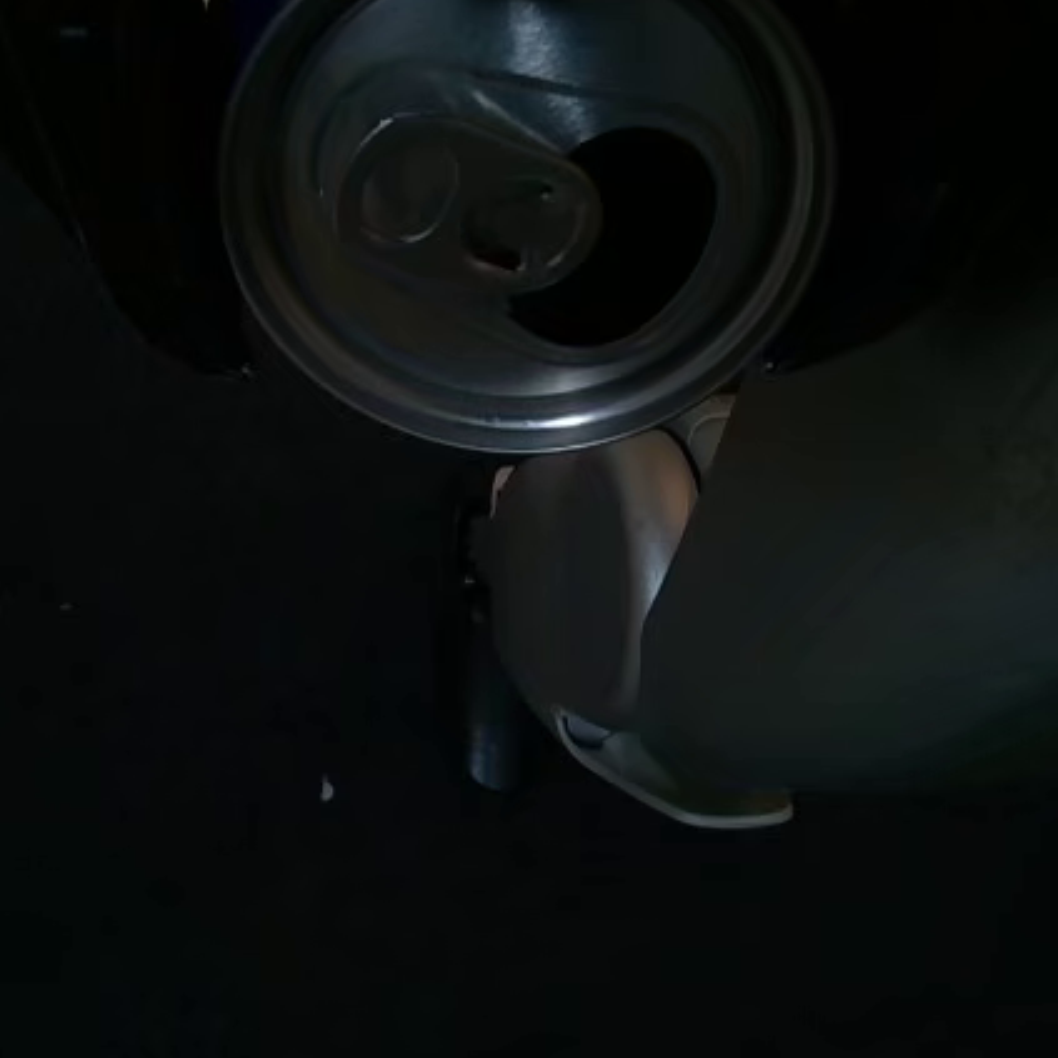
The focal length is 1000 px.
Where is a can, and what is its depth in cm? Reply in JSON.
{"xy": [529, 168], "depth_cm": 7.6}
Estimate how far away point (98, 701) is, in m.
0.551
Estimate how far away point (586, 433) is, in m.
0.093
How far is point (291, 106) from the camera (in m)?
0.075
